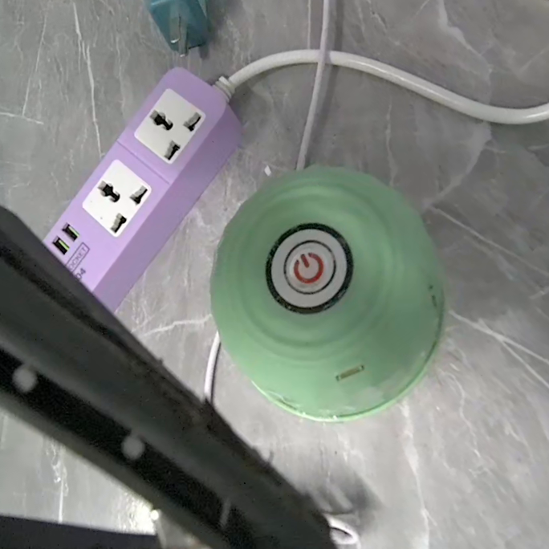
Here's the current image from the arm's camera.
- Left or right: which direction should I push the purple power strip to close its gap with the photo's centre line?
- right
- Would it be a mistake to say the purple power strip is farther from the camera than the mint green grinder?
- no
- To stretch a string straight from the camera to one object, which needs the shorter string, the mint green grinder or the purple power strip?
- the mint green grinder
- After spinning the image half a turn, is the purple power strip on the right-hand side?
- yes
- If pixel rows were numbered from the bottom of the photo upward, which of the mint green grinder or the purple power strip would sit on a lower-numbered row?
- the mint green grinder
